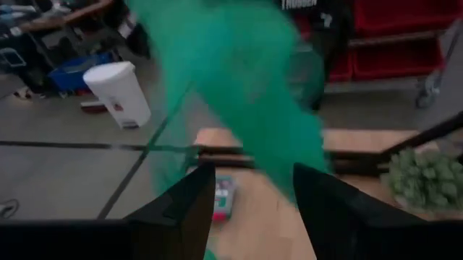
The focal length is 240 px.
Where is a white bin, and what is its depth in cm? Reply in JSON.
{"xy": [110, 79], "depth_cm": 205.0}
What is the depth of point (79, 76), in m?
2.652
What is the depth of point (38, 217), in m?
1.751
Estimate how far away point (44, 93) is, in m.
3.340
